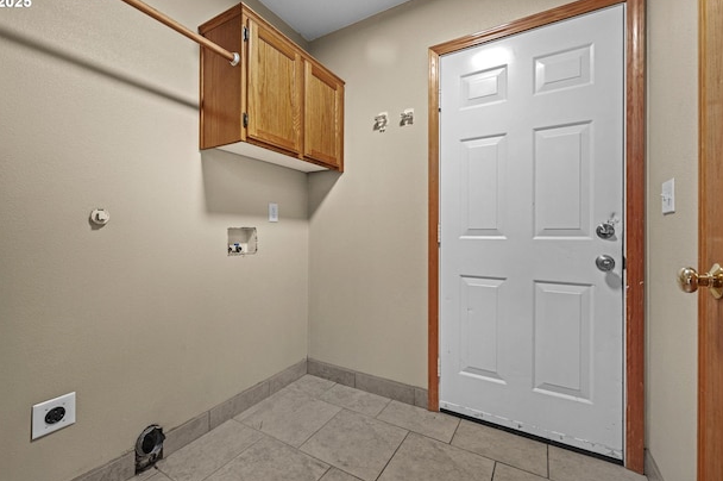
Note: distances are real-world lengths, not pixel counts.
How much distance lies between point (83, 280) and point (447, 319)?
1802 millimetres

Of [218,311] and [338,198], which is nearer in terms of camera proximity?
[218,311]

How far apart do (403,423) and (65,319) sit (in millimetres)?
1689

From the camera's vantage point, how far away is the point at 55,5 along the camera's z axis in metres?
1.16

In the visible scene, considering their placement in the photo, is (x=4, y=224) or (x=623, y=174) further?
(x=623, y=174)

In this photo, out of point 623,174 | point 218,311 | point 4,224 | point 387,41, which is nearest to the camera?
point 4,224

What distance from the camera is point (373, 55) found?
7.00ft

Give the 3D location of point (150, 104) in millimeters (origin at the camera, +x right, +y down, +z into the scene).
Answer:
(-988, -636, 1444)

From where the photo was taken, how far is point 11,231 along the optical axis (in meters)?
1.07

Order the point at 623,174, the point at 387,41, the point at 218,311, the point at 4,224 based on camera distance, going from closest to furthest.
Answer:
the point at 4,224, the point at 623,174, the point at 218,311, the point at 387,41

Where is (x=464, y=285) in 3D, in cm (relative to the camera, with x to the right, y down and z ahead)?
(61, 27, 184)

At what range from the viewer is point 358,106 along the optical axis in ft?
7.20

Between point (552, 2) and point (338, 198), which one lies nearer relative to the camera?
point (552, 2)

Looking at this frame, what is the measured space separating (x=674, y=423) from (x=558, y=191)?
104 centimetres

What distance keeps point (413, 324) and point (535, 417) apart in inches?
31.2

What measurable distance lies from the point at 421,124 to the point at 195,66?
1.31 m

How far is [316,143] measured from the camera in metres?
2.03

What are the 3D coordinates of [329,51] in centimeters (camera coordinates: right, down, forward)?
(-24, -141, 233)

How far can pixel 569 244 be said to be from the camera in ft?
5.15

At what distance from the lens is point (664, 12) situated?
4.14 feet

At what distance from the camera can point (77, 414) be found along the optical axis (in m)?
1.21

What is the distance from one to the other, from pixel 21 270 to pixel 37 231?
0.48 ft

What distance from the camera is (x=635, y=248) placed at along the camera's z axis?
1.43m
